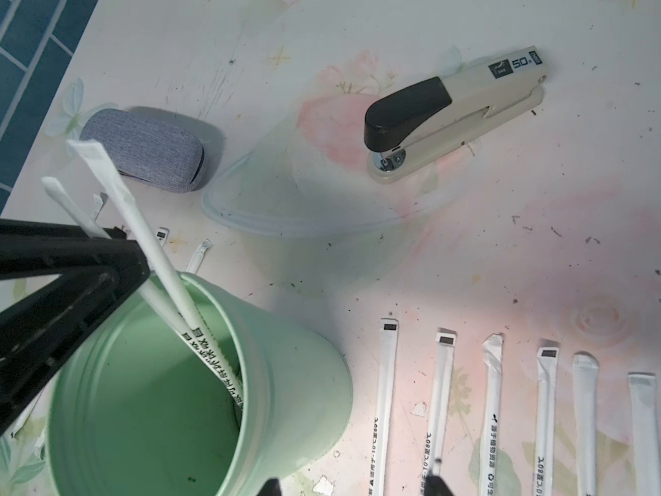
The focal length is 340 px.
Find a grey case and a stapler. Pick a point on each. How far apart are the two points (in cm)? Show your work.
Grey case: at (156, 152), depth ≈ 34.8 cm
Stapler: at (441, 113), depth ≈ 26.2 cm
Offset across the image ≈ 26.8 cm
Depth offset = 34.8 - 26.2 = 8.6 cm
Straight-line distance = √(offset across the image² + depth offset²) = √(26.8² + 8.6²) = 28.1 cm
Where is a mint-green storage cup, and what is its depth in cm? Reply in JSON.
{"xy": [156, 463], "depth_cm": 19.2}
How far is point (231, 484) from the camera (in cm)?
13.1
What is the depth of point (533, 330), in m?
0.254
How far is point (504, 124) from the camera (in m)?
0.295
